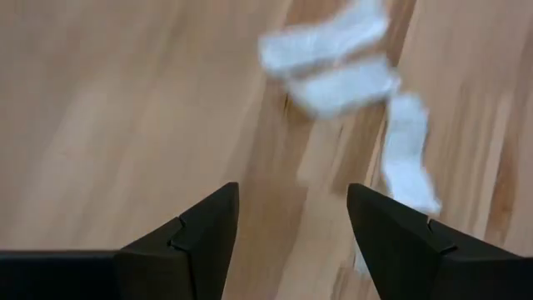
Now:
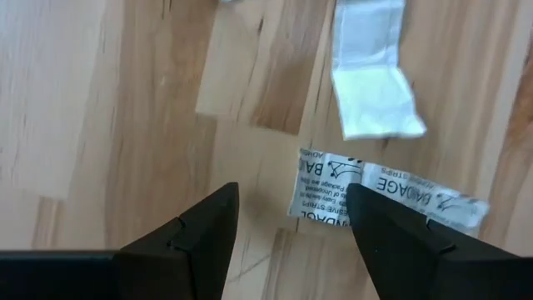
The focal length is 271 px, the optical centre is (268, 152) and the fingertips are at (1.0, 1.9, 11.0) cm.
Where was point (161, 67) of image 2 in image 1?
[277, 151]
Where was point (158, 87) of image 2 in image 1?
[274, 161]
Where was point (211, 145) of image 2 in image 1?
[302, 204]
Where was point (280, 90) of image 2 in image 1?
[348, 174]
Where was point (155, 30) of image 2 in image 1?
[276, 126]
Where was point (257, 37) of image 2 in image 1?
[337, 141]
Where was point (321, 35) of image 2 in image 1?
[375, 145]
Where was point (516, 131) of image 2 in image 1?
[495, 216]
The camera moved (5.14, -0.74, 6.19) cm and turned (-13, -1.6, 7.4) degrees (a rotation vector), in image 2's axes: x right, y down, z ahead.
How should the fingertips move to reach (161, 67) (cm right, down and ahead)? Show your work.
Match in image 1: (277, 151)
Lens distortion: small
Corrected for the turn = (277, 151) rotated by (13, 1.6, -7.4) degrees = (281, 87)
Parallax in x = 281 - 161 = 120 px
Pixels from centre = 281 - 268 = 13 px
Depth = (focal length * move right - pixels from centre * move ahead) / parallax = (271 * 5.14 - 13 * 6.19) / 120 = (1392.94 - 80.47) / 120 = 1312.47 / 120 = 10.9 cm
Right of the camera = (x - centre x) * depth / focal length = (161 - 268) * 10.9 / 271 = -4.3 cm
Down from the camera = (y - centre y) * depth / focal length = (67 - 152) * 10.9 / 271 = -3.4 cm
Offset = (right, down, depth) - fingertips = (-4.3, -3.4, 10.9) - (1.0, 1.9, 11.0) = (-5.3, -5.3, -0.1) cm
If I closed now, would that point be between the fingertips? no
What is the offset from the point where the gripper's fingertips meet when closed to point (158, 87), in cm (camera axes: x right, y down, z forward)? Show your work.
Match in image 1: (274, 161)
Lens distortion: small
Corrected for the turn = (274, 161) rotated by (13, 1.6, -7.4) degrees = (279, 98)
Parallax in x = 279 - 158 = 121 px
Pixels from centre = 279 - 268 = 11 px
Depth = (focal length * move right - pixels from centre * move ahead) / parallax = (271 * 5.14 - 11 * 6.19) / 121 = (1392.94 - 68.09) / 121 = 1324.85 / 121 = 10.9 cm
Right of the camera = (x - centre x) * depth / focal length = (158 - 268) * 10.9 / 271 = -4.4 cm
Down from the camera = (y - centre y) * depth / focal length = (87 - 152) * 10.9 / 271 = -2.6 cm
Offset = (right, down, depth) - fingertips = (-4.4, -2.6, 10.9) - (1.0, 1.9, 11.0) = (-5.4, -4.5, -0.1) cm
If I closed now, would that point be between the fingertips? no
